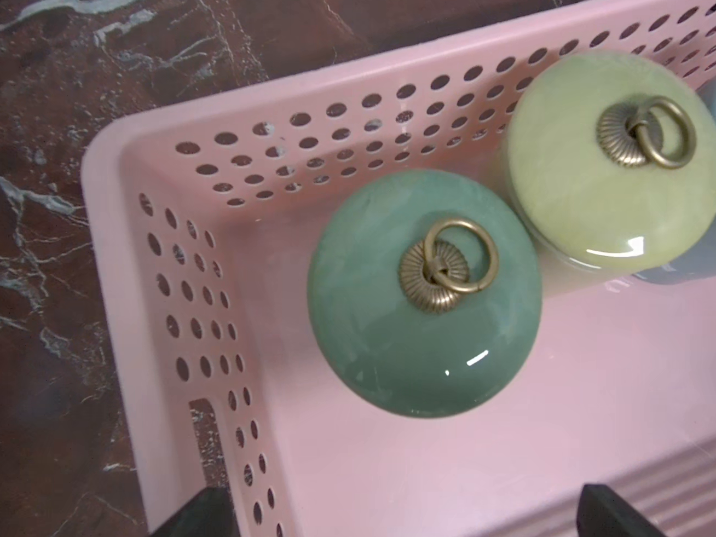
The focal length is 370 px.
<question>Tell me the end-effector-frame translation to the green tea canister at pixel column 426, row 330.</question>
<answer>right 0.3 in / up 1.1 in / forward 1.3 in</answer>
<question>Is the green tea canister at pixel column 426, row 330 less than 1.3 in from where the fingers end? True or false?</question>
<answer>false</answer>
